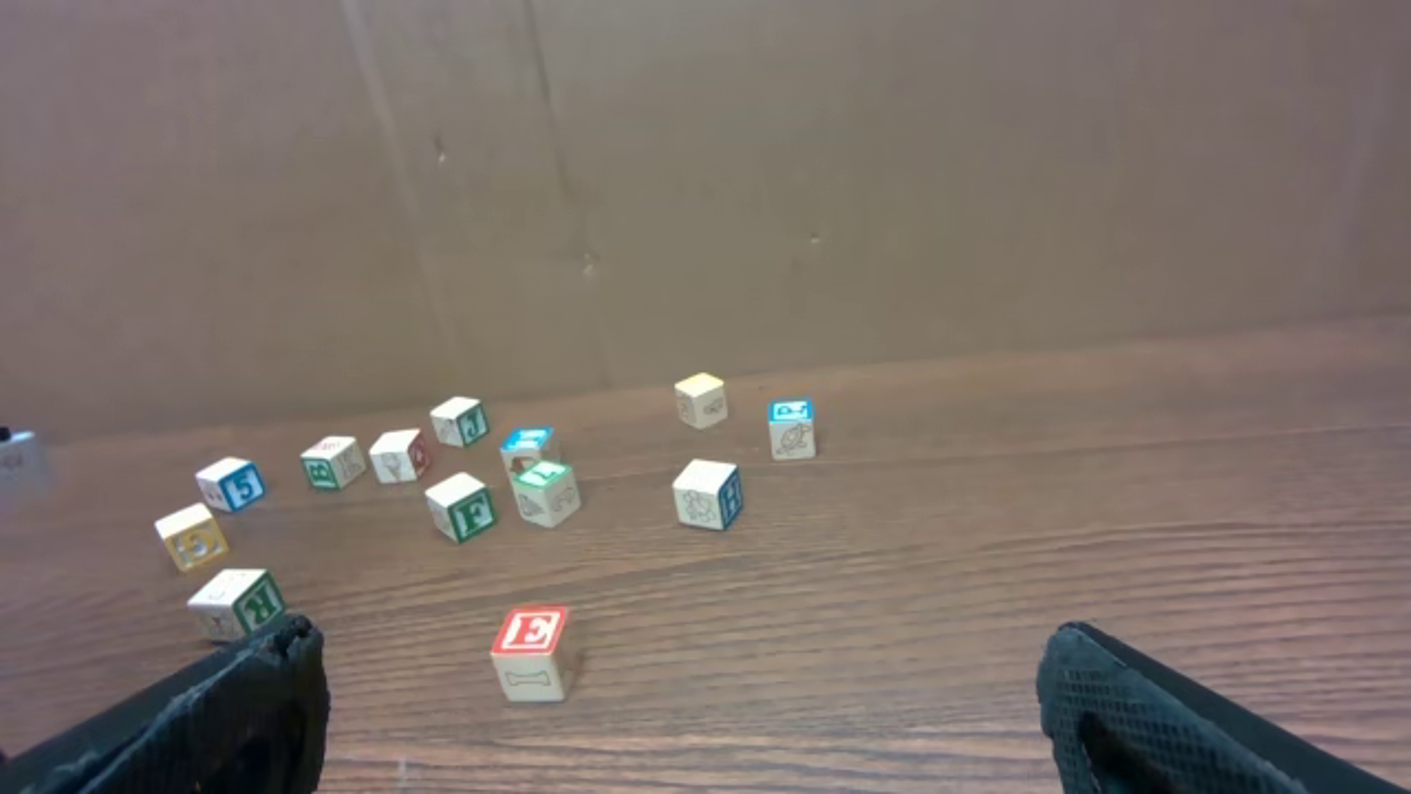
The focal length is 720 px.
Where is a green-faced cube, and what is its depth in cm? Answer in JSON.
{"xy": [457, 497], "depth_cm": 45.6}
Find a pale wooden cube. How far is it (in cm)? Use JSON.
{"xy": [237, 603], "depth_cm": 39.0}
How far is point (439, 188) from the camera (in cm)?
58.8
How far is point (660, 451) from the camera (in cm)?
53.2
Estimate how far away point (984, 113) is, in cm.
52.1
